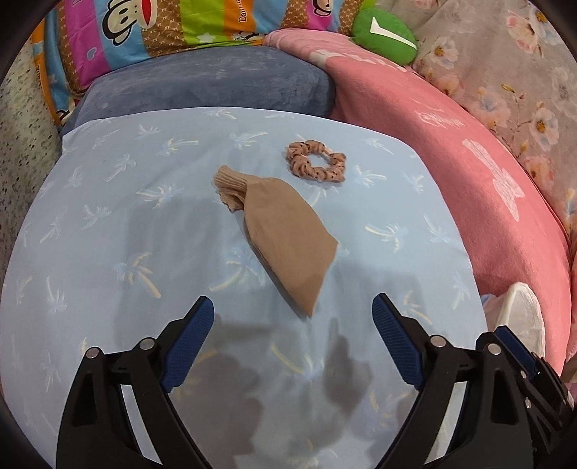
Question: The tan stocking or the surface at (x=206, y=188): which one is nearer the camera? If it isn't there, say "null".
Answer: The tan stocking.

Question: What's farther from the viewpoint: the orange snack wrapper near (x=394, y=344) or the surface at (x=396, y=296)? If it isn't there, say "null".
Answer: null

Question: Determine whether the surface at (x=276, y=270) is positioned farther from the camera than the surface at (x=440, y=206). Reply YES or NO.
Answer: NO.

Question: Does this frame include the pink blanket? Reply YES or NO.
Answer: YES.

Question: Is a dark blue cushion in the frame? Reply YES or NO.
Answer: YES.

